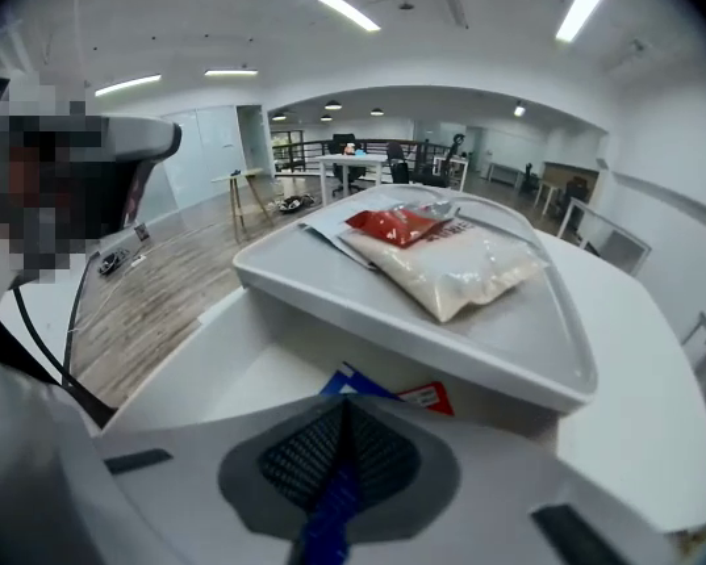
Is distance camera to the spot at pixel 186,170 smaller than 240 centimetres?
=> no
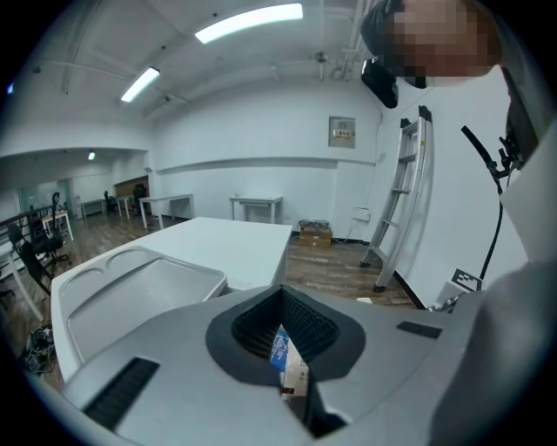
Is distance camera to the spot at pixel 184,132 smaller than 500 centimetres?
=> yes
